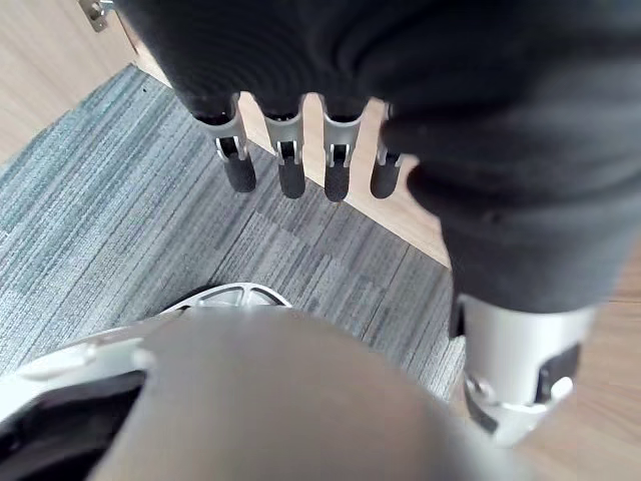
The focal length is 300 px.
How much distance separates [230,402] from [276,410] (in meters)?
0.010

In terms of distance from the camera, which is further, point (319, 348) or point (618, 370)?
point (618, 370)

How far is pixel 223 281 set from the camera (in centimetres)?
57.1

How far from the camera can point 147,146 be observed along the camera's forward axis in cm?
56.1

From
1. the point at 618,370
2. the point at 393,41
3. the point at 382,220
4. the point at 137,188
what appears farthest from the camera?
the point at 382,220

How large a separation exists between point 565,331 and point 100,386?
0.431ft

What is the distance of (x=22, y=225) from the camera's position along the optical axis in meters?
0.502

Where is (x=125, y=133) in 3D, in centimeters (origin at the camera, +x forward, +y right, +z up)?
(55.4, -37.0, 20.9)

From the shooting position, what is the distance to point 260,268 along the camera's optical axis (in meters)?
0.589

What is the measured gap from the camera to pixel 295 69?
6.7 cm

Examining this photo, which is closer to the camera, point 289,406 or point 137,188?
point 289,406

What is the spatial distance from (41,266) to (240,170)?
1.870 feet

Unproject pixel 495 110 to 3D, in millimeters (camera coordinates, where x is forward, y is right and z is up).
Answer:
(41, 23, 19)

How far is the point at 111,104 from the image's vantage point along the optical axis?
55.3 centimetres

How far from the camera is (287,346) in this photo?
0.362 ft

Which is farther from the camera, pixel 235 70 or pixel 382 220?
pixel 382 220

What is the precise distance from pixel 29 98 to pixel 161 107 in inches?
7.63

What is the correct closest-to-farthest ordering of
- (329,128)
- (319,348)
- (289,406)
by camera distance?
(289,406)
(319,348)
(329,128)

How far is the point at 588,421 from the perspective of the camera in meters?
0.408

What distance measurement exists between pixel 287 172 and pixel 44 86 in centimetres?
49.6

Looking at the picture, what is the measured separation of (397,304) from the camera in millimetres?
650

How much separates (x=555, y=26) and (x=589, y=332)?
0.572 meters

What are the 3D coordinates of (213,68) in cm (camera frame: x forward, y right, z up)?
(7.3, -2.8, 4.3)
